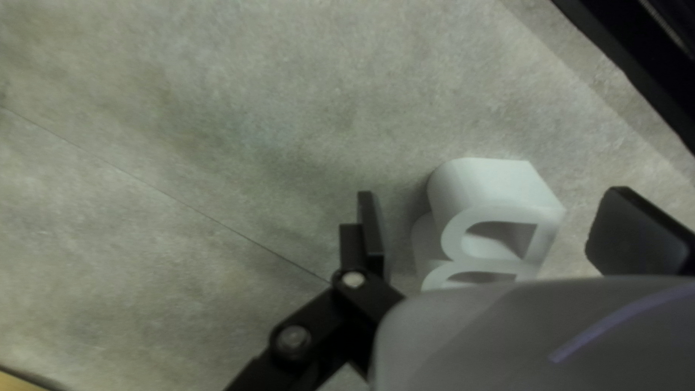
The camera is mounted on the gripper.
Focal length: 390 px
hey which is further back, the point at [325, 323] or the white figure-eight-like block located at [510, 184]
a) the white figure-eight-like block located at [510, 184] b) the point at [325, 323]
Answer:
a
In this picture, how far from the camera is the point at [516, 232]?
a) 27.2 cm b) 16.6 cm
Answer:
b
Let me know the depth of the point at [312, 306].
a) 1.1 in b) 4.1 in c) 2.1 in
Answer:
b
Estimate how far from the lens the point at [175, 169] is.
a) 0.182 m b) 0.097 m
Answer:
a
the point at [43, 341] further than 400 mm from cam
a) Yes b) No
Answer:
b
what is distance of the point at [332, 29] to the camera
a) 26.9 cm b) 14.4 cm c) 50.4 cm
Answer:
b
